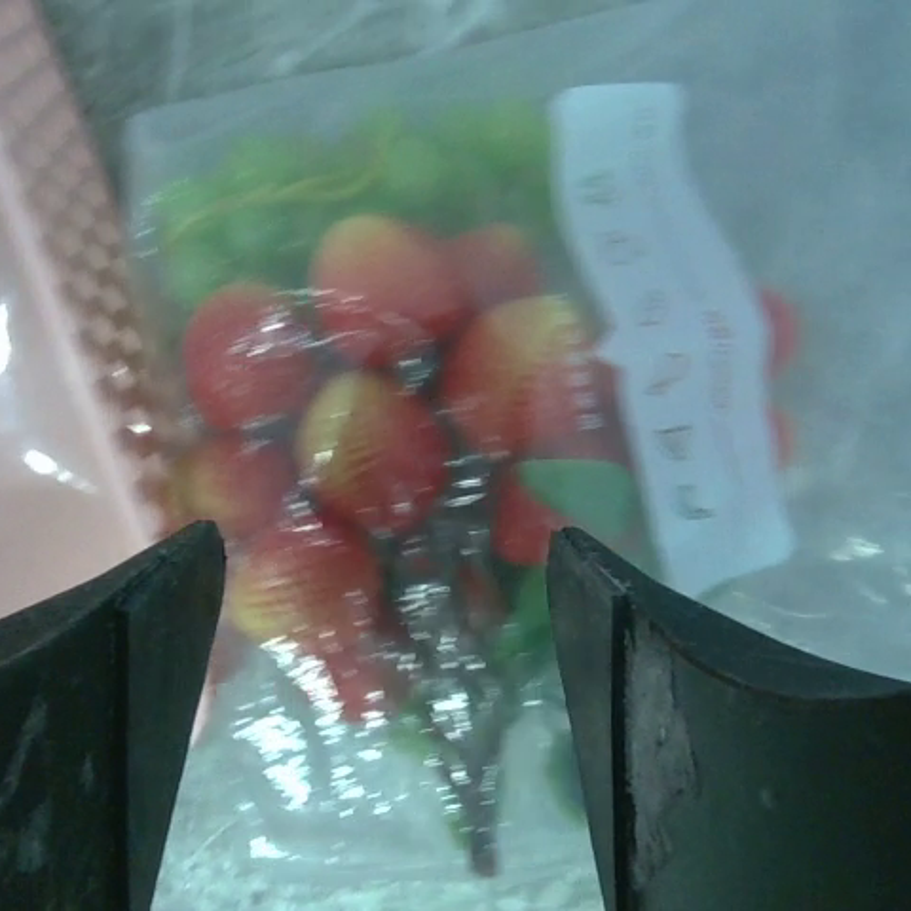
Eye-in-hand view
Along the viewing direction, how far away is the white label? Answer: 17.2 centimeters
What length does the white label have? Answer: 12.0 centimeters
